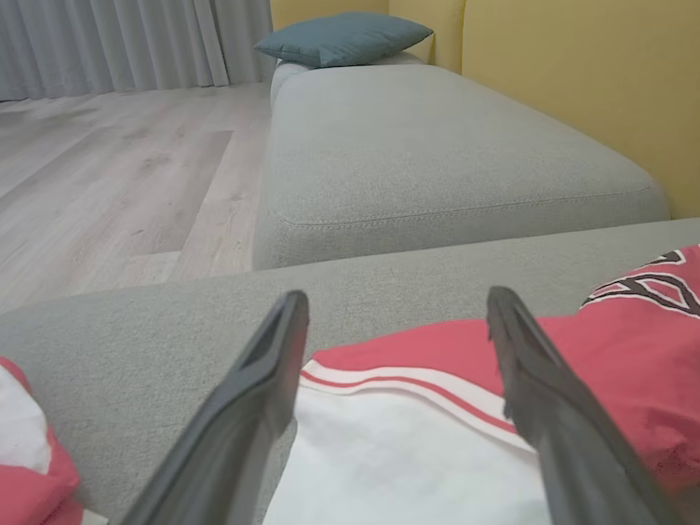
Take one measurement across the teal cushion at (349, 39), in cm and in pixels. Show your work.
True size ≈ 66.4 cm
Edge pixels: (255, 46), (433, 33)
Size in pixels = √((433 − 255)² + (46 − 33)²) = 178 px
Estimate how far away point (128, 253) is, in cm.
116.7
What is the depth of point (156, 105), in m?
2.81
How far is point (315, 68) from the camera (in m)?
1.50
